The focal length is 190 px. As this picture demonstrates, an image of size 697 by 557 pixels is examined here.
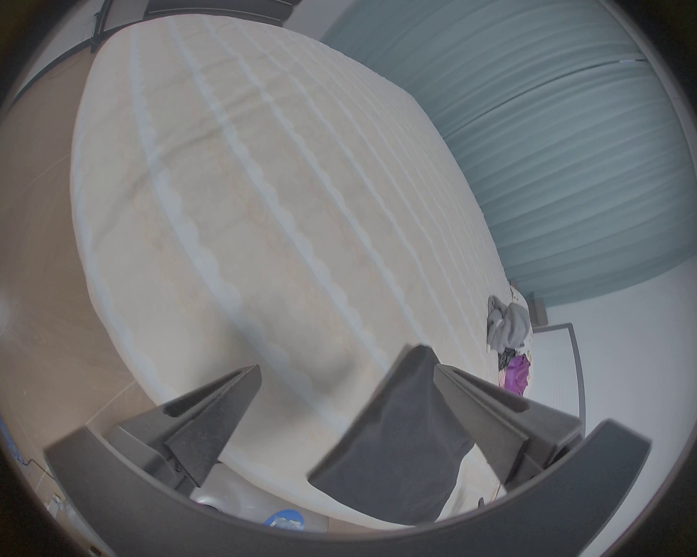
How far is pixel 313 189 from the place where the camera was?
187mm

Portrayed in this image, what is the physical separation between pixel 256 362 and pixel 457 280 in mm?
406

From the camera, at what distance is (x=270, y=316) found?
0.133 meters

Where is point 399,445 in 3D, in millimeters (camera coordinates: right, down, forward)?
(57, 188, 166)

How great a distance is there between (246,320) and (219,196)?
0.100m

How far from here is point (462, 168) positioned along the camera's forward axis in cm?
118.1

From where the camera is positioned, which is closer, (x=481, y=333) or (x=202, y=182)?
(x=202, y=182)

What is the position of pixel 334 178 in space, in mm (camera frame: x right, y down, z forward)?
(-17, -121, 211)

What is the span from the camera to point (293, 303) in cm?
14.7

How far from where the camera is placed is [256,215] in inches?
5.62

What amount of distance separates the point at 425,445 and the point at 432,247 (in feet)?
1.045

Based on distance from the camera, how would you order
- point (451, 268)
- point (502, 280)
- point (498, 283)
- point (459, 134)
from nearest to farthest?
point (451, 268)
point (498, 283)
point (502, 280)
point (459, 134)

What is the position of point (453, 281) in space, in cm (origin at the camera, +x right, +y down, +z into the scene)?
(21.9, 0.6, 36.4)

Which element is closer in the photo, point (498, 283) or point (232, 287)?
point (232, 287)

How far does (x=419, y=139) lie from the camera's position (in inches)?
20.39

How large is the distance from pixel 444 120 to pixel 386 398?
1693 millimetres

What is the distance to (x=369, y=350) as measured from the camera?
0.184 m

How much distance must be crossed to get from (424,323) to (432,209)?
26.3 cm

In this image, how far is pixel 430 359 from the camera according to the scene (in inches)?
8.41

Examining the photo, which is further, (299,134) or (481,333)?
(481,333)

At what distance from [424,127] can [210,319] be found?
101.2cm

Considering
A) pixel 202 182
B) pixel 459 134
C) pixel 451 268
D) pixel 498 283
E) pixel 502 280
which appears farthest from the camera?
pixel 459 134

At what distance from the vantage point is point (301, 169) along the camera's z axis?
18.3cm
